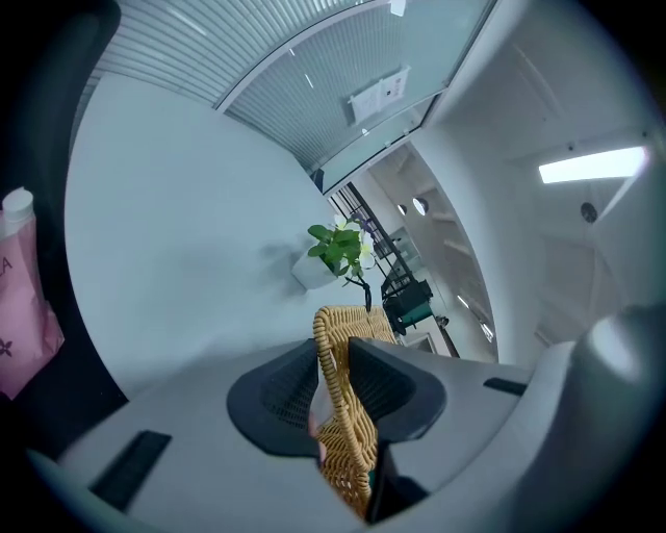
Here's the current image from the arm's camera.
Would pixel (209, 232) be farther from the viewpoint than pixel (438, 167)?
No.
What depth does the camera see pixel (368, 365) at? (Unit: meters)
Approx. 0.076 m.
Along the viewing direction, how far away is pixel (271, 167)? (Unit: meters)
Approx. 0.467 m.
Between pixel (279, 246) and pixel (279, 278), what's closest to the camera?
Pixel (279, 278).
